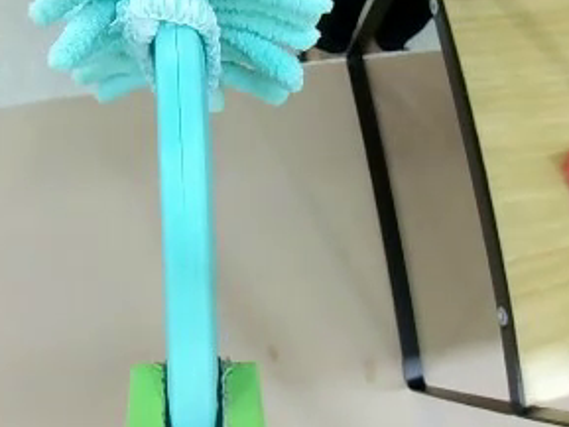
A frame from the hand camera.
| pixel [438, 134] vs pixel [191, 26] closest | pixel [191, 26] |
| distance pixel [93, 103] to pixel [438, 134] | 8.4 inches |
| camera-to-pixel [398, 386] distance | 16.2 inches |
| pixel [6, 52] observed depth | 52.8 inches |
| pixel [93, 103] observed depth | 16.6 inches |
